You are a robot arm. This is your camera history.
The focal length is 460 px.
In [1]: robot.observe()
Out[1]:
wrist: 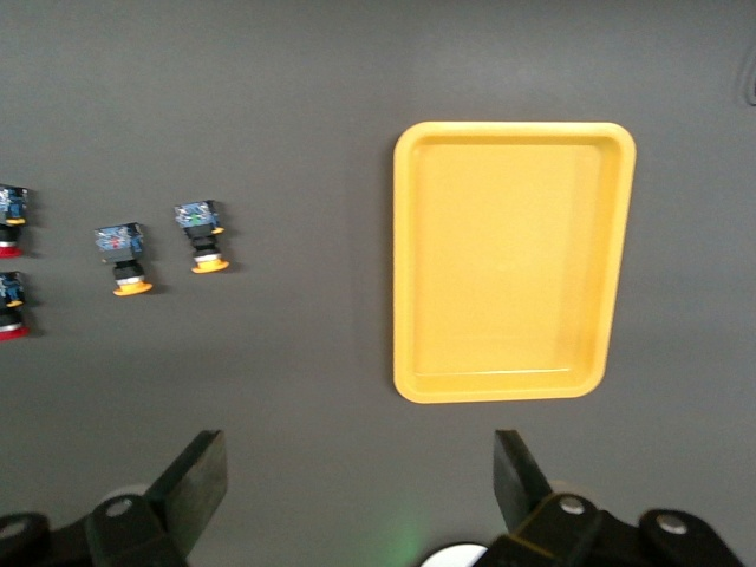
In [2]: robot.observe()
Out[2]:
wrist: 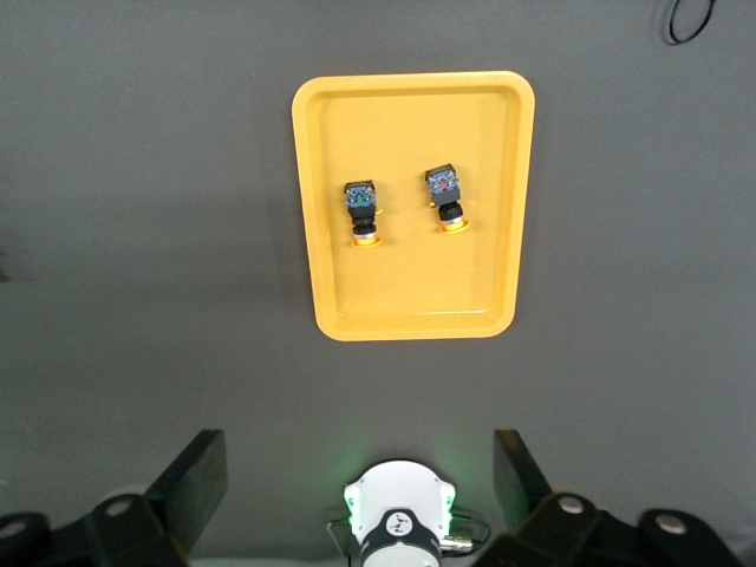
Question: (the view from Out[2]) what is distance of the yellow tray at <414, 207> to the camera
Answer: About 57.4 centimetres

